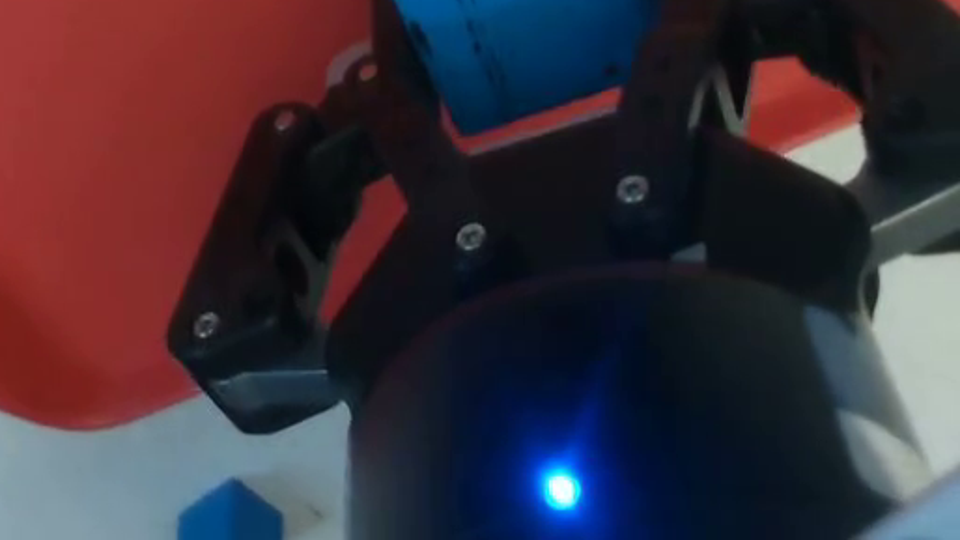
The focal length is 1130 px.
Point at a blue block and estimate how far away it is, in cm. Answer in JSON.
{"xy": [232, 512], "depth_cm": 39.8}
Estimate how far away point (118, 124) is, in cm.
32.9
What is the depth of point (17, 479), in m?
0.41
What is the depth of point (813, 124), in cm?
32.0
